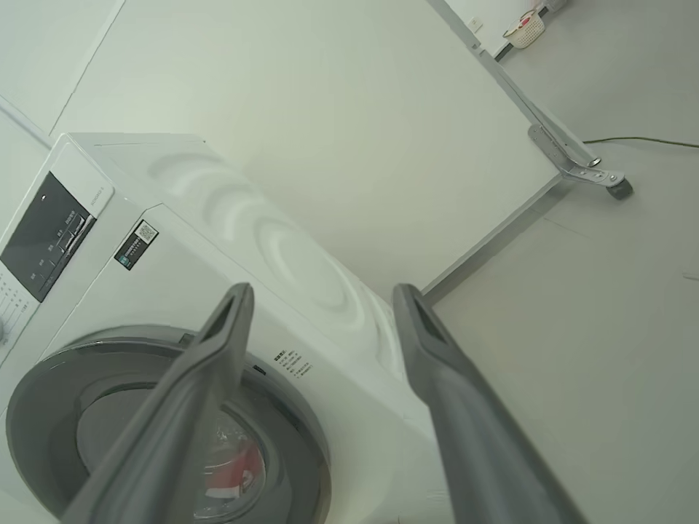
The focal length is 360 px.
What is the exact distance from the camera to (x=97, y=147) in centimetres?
35.4

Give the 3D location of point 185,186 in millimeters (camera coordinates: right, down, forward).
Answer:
(-218, -100, 451)

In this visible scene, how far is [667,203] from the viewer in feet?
2.296

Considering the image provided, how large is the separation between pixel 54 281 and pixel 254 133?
1.938ft

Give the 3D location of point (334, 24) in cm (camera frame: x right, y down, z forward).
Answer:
(-3.4, -52.7, 78.1)

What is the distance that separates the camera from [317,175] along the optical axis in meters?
0.888

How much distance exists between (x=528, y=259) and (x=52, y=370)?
3.038 ft

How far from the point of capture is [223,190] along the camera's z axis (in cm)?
54.9

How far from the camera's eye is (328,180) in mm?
895

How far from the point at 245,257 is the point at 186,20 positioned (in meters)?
0.650

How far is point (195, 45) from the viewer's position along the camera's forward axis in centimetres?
76.1

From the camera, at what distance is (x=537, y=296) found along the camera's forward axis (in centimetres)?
79.1

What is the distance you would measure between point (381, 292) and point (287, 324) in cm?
62.3

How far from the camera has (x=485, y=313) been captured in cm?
87.5

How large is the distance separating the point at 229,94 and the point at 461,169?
0.589 metres

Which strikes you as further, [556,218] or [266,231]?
[556,218]

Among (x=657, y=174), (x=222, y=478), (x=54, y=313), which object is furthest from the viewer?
(x=657, y=174)

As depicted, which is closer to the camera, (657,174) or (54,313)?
(54,313)

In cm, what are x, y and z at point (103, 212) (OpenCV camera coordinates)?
(-25.6, -5.2, 34.3)

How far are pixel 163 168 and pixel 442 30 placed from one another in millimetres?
704

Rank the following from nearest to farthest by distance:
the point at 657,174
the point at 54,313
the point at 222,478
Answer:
the point at 54,313 < the point at 222,478 < the point at 657,174

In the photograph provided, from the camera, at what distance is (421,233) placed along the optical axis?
96.5 centimetres
